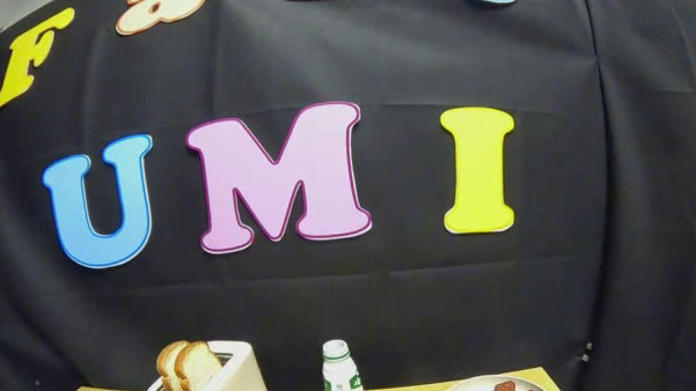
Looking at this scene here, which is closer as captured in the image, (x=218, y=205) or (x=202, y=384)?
(x=202, y=384)

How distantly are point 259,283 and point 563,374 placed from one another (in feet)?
2.88

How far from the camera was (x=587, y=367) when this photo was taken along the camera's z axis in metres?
0.80

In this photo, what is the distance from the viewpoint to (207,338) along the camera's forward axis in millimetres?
768

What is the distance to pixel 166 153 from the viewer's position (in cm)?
76.7

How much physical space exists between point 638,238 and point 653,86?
1.564ft

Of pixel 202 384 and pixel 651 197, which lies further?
pixel 651 197

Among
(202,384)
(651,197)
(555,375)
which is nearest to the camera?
(202,384)

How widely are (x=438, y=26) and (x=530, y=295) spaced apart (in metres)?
0.80

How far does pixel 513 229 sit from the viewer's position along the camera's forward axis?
0.82 metres

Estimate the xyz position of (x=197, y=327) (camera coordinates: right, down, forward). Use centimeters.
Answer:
(-35.5, 32.1, 76.6)

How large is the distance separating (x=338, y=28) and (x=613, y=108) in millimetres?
744

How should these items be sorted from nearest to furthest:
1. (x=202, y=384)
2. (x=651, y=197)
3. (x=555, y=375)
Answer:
1. (x=202, y=384)
2. (x=651, y=197)
3. (x=555, y=375)

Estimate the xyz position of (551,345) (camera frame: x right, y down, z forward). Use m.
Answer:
(0.546, 0.433, 0.823)

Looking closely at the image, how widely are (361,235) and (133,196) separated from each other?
0.53 m

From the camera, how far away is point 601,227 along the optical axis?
836 millimetres

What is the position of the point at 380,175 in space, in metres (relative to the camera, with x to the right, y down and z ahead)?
(0.067, -0.050, 0.801)

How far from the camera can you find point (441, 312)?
802 millimetres

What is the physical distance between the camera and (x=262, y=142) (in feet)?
2.58

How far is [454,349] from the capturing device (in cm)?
80.2

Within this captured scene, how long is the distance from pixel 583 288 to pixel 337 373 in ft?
2.38

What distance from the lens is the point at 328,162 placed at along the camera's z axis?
795 mm
